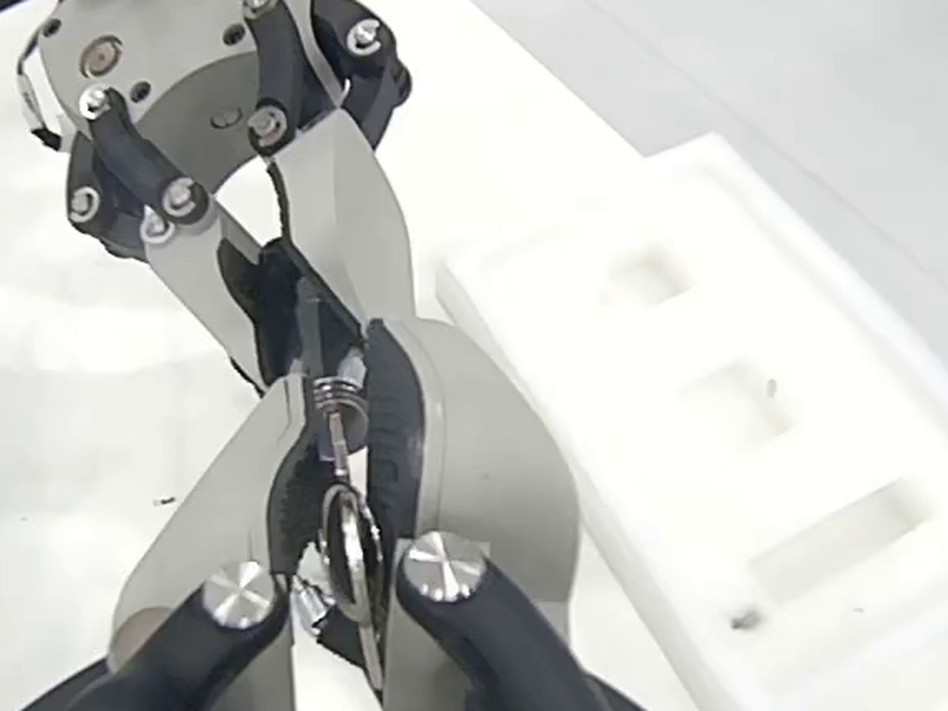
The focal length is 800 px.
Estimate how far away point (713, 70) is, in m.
1.45
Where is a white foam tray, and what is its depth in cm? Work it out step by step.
Pixel: (798, 498)
Endpoints: (618, 188), (911, 649)
Apparent span = √((911 − 618)² + (649 − 188)²) = 546 px
Real span ≈ 29.5 cm
Depth = focal length × real span / apparent span = 800 × 29.5 / 546 = 43.2 cm
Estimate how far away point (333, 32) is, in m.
0.18
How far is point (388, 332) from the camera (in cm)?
12.0
